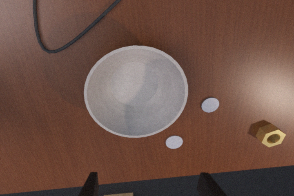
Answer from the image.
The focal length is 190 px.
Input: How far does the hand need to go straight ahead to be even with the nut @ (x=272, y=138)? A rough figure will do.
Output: about 149 millimetres
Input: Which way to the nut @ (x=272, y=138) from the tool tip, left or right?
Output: right
